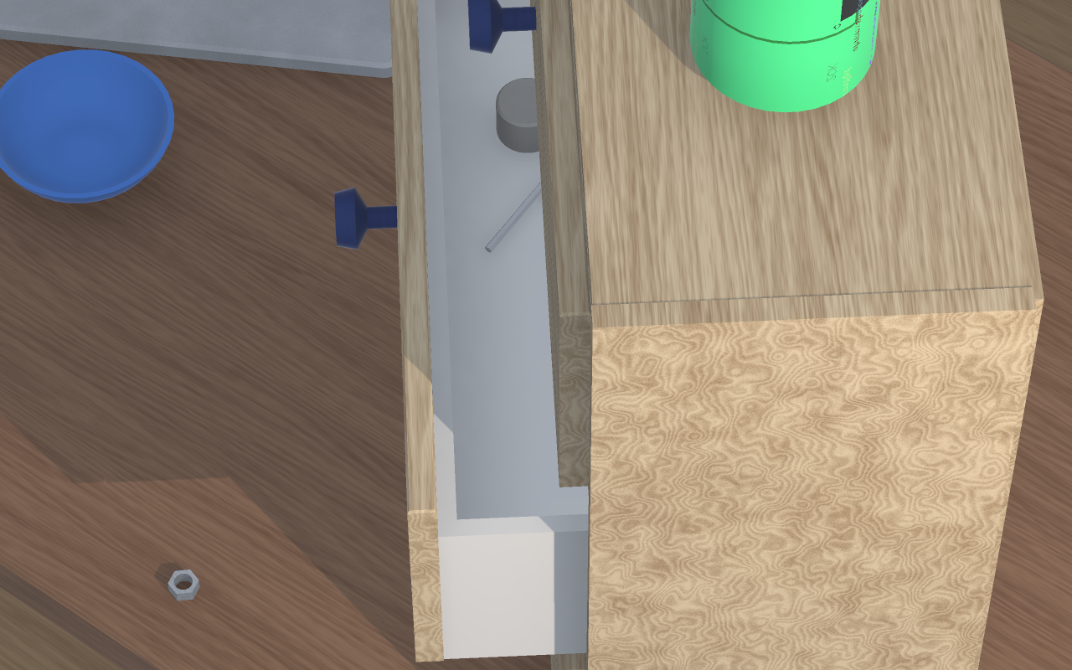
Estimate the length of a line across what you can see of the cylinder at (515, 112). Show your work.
Actual size ≈ 3.4 cm
Opposite edges: (514, 79), (518, 152)
Apparent size = sqrt((518 - 514)^2 + (152 - 79)^2) = 73 px
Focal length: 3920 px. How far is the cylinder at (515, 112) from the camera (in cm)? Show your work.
Depth = focal length * actual size / apparent size = 3920 * 3.4 / 73 = 182.6 cm
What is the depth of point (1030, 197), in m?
2.008
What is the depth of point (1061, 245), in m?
1.990
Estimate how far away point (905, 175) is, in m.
1.497
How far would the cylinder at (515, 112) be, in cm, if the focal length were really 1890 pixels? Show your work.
Depth = focal length * actual size / apparent size = 1890 * 3.4 / 73 = 88.0 cm
